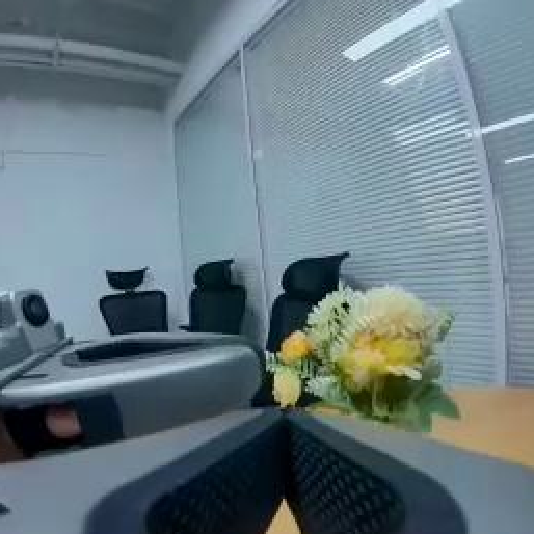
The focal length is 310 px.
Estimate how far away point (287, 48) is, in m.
1.322
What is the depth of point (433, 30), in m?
0.811
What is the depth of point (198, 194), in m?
2.092
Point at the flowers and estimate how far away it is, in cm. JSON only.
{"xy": [366, 348], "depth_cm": 24.8}
